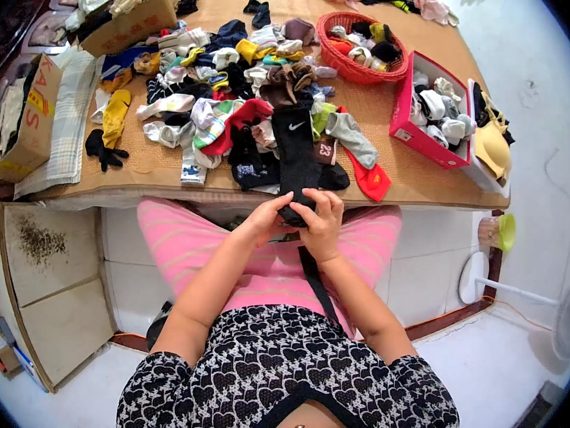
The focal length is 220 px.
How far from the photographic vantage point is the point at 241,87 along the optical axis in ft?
1.581

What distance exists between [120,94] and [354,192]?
738 millimetres

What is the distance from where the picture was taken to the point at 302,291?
0.390m

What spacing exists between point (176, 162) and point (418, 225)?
106.3 cm

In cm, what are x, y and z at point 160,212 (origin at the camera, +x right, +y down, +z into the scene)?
(-31.0, -0.3, 48.6)

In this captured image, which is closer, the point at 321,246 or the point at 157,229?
the point at 321,246

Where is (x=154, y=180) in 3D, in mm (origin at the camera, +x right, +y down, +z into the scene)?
(-335, -85, 488)

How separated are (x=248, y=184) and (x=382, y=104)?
45.8 centimetres

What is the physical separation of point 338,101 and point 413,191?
1.044ft

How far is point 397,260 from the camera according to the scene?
0.984m

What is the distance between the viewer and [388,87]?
1.754 ft

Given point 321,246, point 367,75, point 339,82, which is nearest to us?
point 321,246

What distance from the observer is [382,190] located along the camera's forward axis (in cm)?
51.3

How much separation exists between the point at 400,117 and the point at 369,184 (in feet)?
0.744

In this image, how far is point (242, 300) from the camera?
0.367 m

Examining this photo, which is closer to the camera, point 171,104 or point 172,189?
point 171,104

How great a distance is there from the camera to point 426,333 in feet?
3.460

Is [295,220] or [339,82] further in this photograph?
[339,82]

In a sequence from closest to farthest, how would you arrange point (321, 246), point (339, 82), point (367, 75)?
1. point (321, 246)
2. point (367, 75)
3. point (339, 82)

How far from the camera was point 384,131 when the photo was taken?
21.31 inches

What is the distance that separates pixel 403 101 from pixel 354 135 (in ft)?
0.698

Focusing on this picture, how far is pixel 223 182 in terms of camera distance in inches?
19.50

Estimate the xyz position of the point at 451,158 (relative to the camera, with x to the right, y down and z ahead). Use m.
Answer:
(0.484, -0.159, 0.486)
